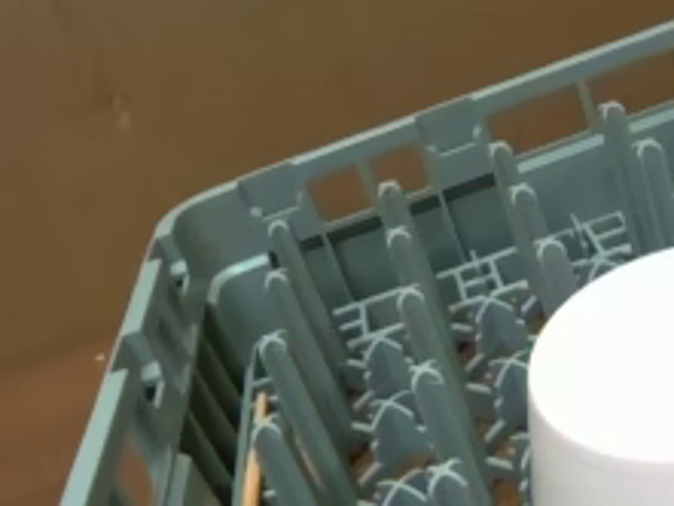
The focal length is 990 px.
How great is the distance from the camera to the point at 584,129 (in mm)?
506

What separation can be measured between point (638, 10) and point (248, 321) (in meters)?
0.29

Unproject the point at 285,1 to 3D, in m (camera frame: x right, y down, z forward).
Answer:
(-0.028, -0.145, 0.573)

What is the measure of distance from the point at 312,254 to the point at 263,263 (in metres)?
0.03

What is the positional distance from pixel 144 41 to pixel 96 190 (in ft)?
0.33

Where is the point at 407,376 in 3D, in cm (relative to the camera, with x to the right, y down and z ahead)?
(3.3, 5.5, 44.6)

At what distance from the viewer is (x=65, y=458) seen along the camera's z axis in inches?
21.19

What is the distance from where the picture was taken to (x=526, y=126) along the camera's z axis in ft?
1.65

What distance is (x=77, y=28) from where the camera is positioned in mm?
581

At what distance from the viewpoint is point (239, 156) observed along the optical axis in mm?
614

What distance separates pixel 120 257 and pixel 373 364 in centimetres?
24.8

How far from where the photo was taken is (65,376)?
63.6 centimetres

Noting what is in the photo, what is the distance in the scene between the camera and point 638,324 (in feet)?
0.92

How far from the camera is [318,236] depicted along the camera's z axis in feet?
1.68

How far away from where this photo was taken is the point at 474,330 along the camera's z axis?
47.1 centimetres

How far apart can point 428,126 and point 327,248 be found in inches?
3.22

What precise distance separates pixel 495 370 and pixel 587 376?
0.16 metres

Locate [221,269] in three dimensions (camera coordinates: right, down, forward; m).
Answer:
(-0.058, 0.008, 0.513)
